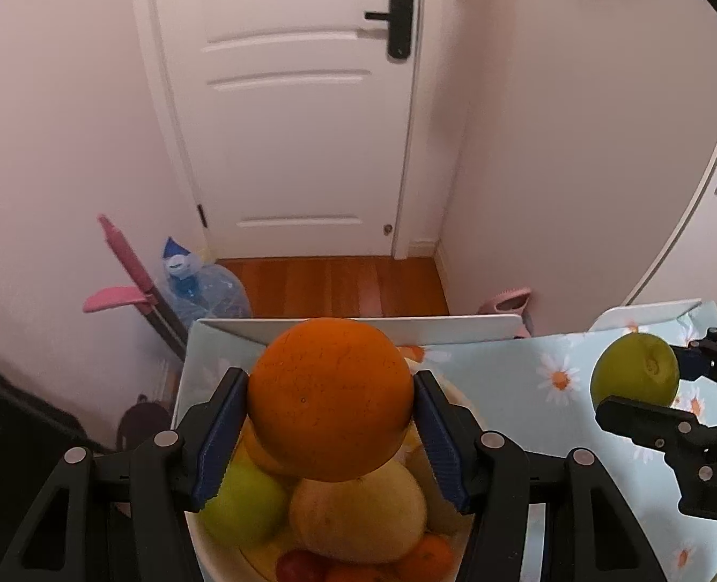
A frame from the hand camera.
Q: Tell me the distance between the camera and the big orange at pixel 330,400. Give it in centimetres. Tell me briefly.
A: Somewhere near 9.6 cm.
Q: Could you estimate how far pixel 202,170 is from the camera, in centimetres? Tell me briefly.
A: Approximately 100.4 cm.
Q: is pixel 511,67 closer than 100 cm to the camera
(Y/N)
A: Y.
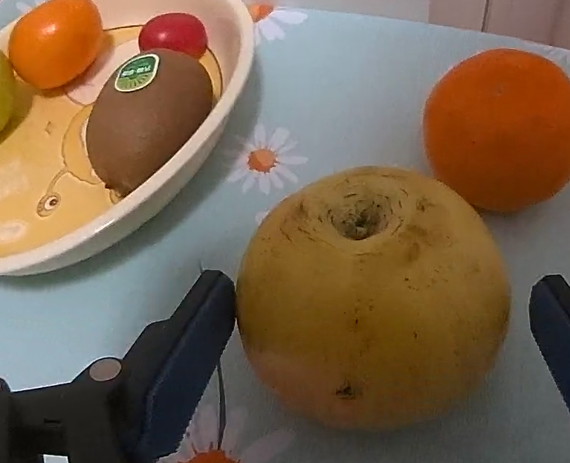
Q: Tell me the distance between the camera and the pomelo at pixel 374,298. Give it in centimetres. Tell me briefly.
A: Somewhere near 8.8 cm.
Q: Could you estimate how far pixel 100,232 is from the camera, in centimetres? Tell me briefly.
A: Approximately 13.9 cm.
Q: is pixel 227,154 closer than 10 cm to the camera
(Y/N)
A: N.
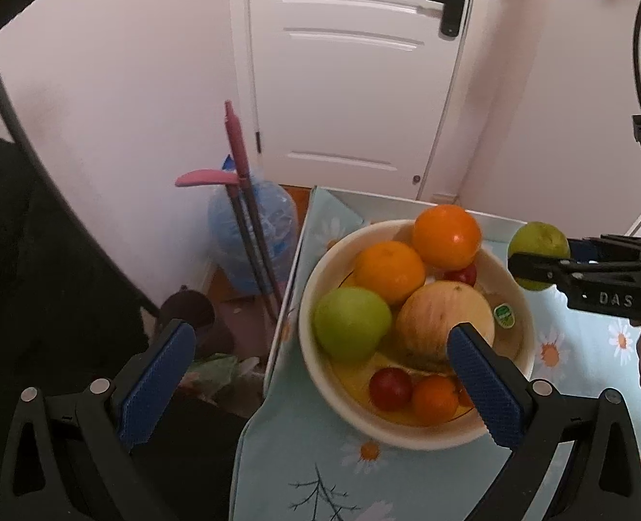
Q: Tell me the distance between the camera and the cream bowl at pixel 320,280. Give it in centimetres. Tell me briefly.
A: Somewhere near 23.4 cm.
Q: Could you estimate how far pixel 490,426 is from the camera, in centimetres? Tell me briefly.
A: Approximately 7.0 cm.
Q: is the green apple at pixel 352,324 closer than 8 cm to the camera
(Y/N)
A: N.
